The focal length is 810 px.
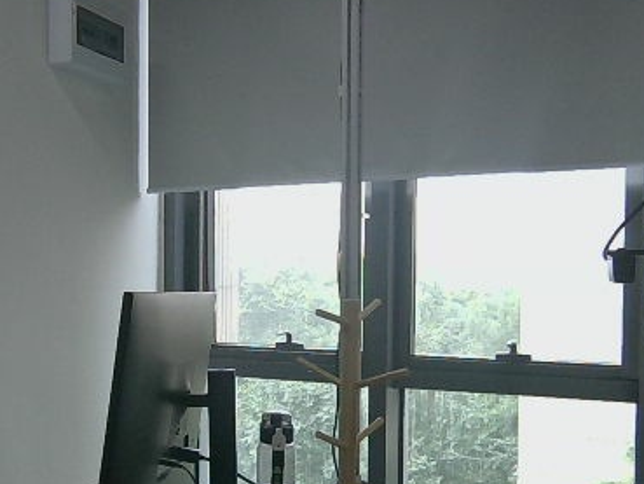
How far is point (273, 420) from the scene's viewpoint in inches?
56.30

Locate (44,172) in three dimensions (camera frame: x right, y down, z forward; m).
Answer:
(-0.924, -0.233, 2.691)

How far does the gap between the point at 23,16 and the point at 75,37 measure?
21.7 cm

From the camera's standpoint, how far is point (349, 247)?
144.4 cm

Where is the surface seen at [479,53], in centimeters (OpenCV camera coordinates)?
(50.5, -60.5, 272.1)

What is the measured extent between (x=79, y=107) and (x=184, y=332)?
188.4 centimetres

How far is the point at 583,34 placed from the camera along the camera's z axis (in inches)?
102.33

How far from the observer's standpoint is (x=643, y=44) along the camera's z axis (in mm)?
2529

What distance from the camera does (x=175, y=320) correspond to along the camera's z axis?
116.7cm

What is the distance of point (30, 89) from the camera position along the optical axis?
2660 mm

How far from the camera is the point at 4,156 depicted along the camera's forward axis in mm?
2531

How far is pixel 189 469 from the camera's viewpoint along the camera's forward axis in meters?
1.254

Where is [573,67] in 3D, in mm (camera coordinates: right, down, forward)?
(772, -533, 2605)

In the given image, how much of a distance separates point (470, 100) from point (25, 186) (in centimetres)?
147.0

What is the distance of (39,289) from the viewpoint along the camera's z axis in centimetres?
262.0

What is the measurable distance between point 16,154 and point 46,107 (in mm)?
229
